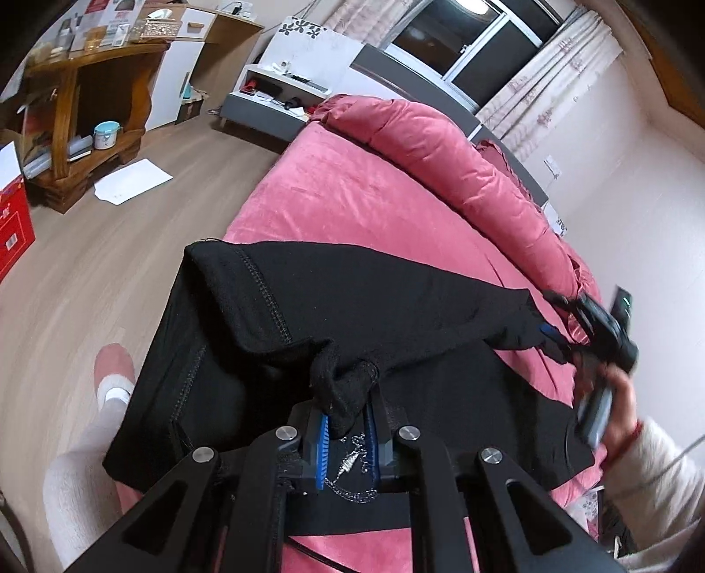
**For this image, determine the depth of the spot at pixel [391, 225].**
Roughly 0.416 m.

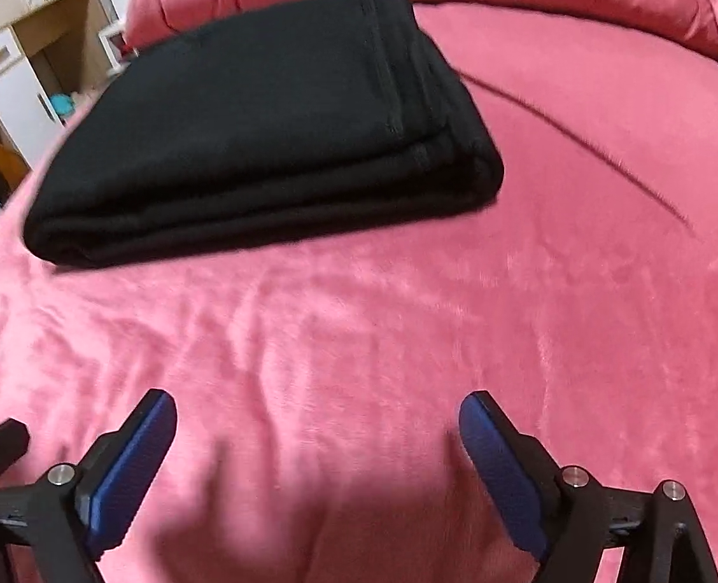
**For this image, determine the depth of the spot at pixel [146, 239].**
Roughly 0.210 m.

